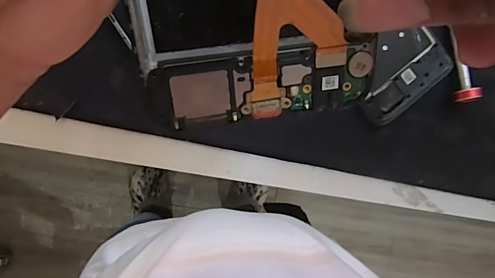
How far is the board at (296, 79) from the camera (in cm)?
11.6
